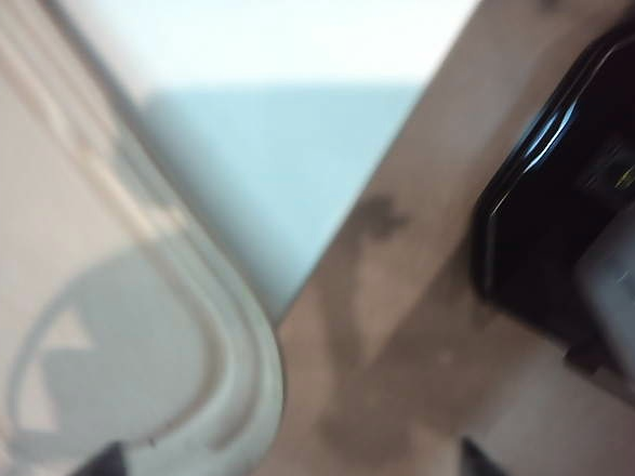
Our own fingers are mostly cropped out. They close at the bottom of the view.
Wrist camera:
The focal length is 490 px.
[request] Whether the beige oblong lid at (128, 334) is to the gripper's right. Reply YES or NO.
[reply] NO
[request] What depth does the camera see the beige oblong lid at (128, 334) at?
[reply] 14.5cm
